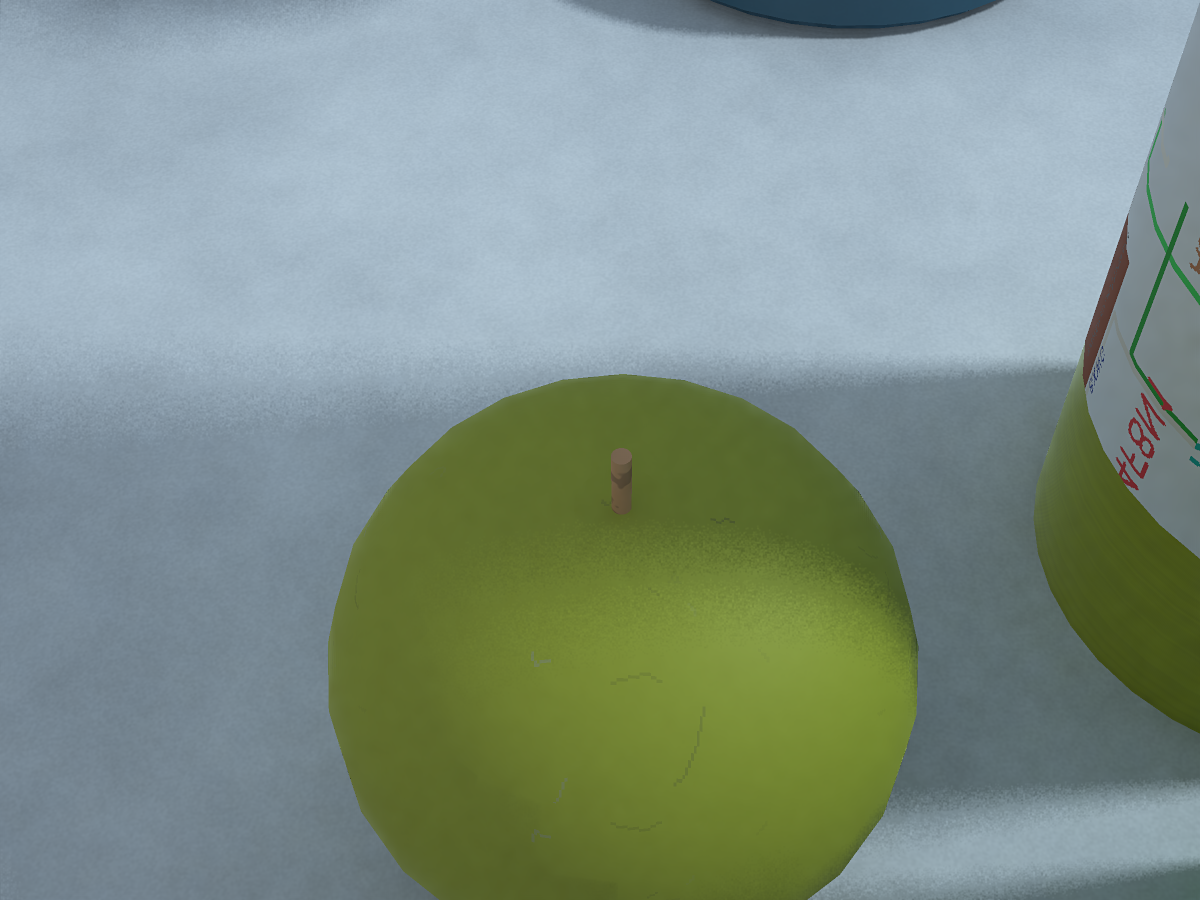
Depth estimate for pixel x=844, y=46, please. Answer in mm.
approximately 373mm
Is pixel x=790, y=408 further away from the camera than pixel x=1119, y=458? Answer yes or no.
yes
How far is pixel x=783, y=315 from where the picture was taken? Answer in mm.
approximately 322mm
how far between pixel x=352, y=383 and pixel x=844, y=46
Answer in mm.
approximately 147mm
